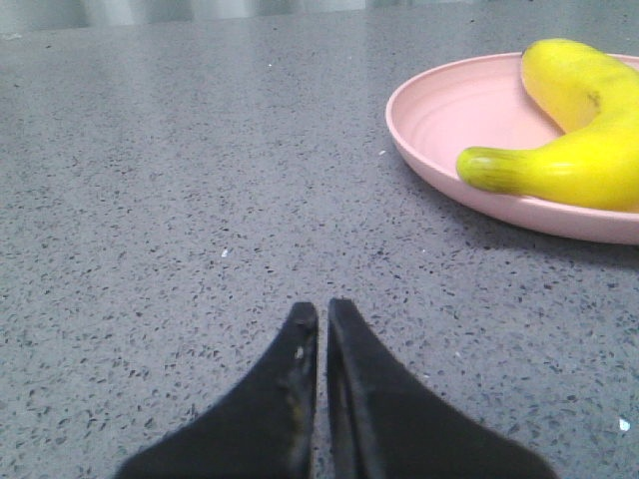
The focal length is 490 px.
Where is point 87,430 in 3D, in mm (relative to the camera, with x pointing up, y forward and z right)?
(-64, 150, -70)

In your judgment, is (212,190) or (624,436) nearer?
(624,436)

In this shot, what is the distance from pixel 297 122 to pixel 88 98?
0.185 metres

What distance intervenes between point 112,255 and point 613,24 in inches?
20.84

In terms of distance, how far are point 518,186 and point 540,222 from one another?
0.061 feet

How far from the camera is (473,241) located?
0.711 feet

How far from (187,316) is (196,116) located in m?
0.207

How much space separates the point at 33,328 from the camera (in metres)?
0.187

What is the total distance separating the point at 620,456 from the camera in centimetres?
13.5

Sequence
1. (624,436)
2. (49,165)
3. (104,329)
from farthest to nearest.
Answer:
(49,165), (104,329), (624,436)

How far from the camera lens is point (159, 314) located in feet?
0.620

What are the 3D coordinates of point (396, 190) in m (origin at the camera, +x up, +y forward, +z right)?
(0.015, 0.256, 0.040)

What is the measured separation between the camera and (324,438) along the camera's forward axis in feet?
0.486

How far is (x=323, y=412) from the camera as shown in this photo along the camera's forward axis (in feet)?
0.347

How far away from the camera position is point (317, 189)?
0.858 ft

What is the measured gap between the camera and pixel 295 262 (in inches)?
8.29

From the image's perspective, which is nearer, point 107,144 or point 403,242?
point 403,242

